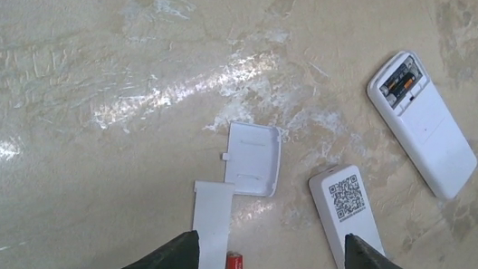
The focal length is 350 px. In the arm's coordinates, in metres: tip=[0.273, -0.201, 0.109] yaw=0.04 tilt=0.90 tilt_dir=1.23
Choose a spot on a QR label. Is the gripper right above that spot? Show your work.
QR label: pixel (345, 193)
Going straight down, the gripper lands at: (215, 217)
Error right in the picture: about 0.091 m
Error up in the picture: about 0.014 m
Picture right, in the arm's axes = (cos(yaw), sin(yaw)) = (cos(0.04), sin(0.04)) = (0.999, 0.040)
Picture up, in the arm's axes = (-sin(yaw), cos(yaw)) = (-0.040, 0.999)
Move = error right * picture right + error up * picture up = 0.091 * (0.999, 0.040) + 0.014 * (-0.040, 0.999) = (0.090, 0.018) m
Target = tip + move = (0.273, -0.201) + (0.090, 0.018) = (0.363, -0.183) m
Length of the move = sqrt(0.090^2 + 0.018^2) = 0.092 m
Lined up (within 0.02 m)? 0.092 >= 0.02, so no
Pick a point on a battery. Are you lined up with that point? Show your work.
Battery: pixel (234, 262)
Going straight down, the gripper lands at: (215, 217)
Error right in the picture: about 0.012 m
Error up in the picture: about -0.031 m
Picture right, in the arm's axes = (cos(yaw), sin(yaw)) = (cos(0.04), sin(0.04)) = (0.999, 0.040)
Picture up, in the arm's axes = (-sin(yaw), cos(yaw)) = (-0.040, 0.999)
Move = error right * picture right + error up * picture up = 0.012 * (0.999, 0.040) + (-0.031) * (-0.040, 0.999) = (0.013, -0.030) m
Target = tip + move = (0.273, -0.201) + (0.013, -0.030) = (0.286, -0.231) m
Length of the move = sqrt(0.013^2 + (-0.030)^2) = 0.033 m
Lined up (within 0.02 m)? 0.033 >= 0.02, so no
